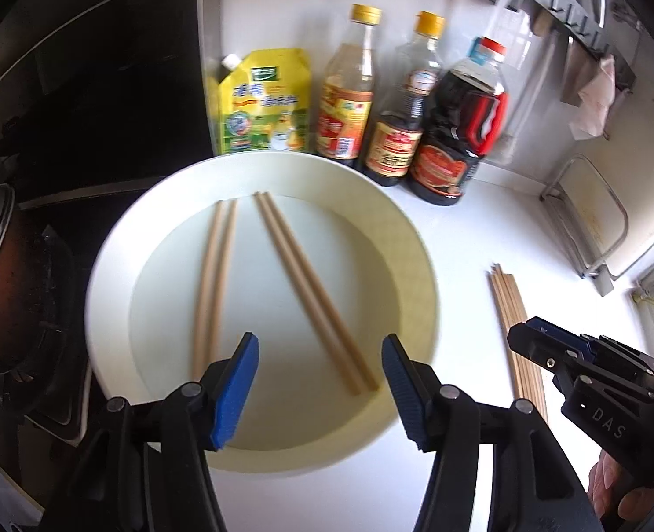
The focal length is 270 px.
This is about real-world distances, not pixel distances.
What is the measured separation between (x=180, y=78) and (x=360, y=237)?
277mm

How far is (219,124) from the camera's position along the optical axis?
0.317 meters

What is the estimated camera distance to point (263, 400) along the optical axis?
18.4 centimetres

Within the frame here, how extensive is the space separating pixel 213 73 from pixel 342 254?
27.4cm

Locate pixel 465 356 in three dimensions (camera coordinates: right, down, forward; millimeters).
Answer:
(149, 96, 250)

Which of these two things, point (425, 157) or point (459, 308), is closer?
point (459, 308)

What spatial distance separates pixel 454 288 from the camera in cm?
29.6

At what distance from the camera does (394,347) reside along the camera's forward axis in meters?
0.102

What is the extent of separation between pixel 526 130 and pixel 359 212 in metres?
0.392

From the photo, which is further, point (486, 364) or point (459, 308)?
point (459, 308)

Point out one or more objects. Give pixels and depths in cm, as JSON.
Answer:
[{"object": "bottle labels", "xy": [343, 121], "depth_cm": 29.3}]

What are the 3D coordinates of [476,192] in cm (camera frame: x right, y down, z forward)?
(26.9, -13.1, 41.7)

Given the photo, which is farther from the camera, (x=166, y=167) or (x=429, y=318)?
(x=166, y=167)

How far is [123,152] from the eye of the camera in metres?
0.273

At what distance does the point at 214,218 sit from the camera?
27.2 cm

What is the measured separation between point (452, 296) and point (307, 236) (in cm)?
18.0

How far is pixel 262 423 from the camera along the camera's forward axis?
0.568 feet

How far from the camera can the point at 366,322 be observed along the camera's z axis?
233 millimetres
